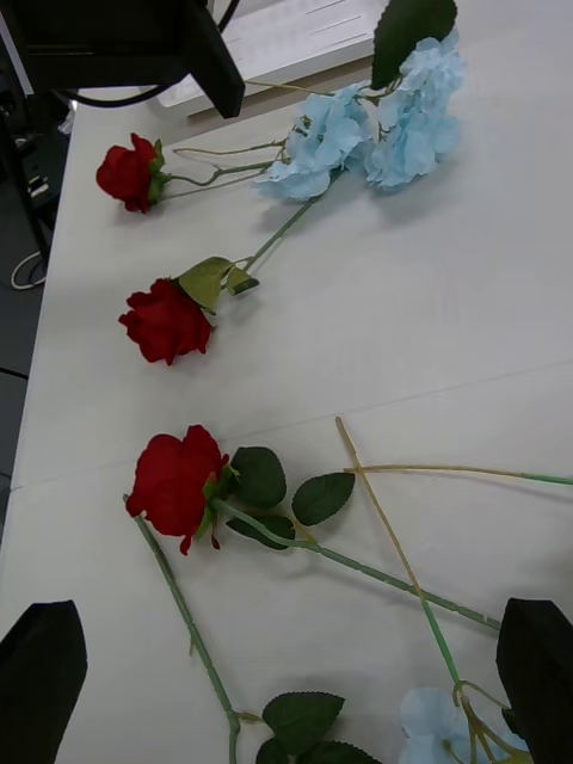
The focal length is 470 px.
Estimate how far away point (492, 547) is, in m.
0.319
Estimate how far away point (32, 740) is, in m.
0.082
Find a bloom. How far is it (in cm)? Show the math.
Position in the image: (170, 481)
Opposite edges: (154, 525), (199, 425)
Size in pixels = sqrt((199 - 154)**2 + (525 - 425)**2) = 110 px
Physical size ~ 8.2 cm
Depth = focal length * physical size / size in pixels = 470 * 8.2 / 110 = 35.0 cm
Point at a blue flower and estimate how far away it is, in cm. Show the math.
Position in the image: (327, 134)
Opposite edges: (273, 196), (355, 98)
Size in pixels = sqrt((355 - 273)**2 + (196 - 98)**2) = 128 px
Physical size ~ 12.7 cm
Depth = focal length * physical size / size in pixels = 470 * 12.7 / 128 = 46.6 cm
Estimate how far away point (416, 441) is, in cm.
36.8
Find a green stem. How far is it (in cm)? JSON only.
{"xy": [220, 505], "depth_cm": 35.1}
